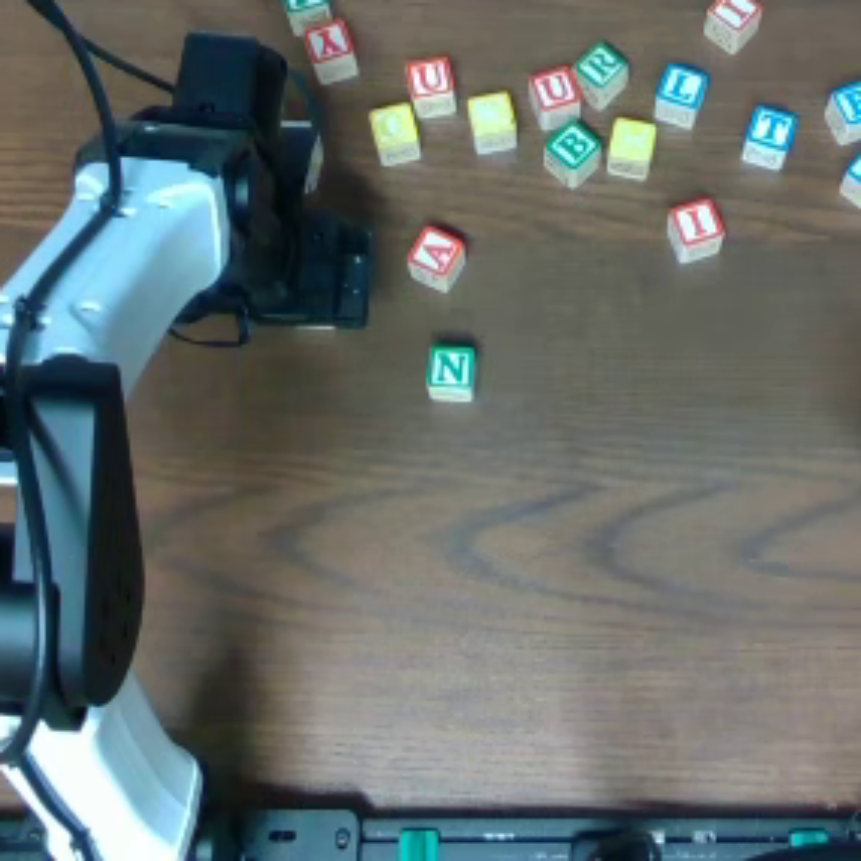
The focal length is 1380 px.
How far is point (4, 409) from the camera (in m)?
0.494
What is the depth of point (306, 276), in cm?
83.1
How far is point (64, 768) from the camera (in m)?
0.552
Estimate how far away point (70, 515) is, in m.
0.465
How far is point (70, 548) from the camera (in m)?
0.466
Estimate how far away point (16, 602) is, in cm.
47.1
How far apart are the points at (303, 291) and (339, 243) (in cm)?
3.6
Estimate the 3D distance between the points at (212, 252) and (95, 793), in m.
0.240
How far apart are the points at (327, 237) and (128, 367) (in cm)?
29.2
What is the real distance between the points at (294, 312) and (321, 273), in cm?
2.9
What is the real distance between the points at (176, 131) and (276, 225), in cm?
12.1
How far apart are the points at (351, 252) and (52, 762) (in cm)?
39.0
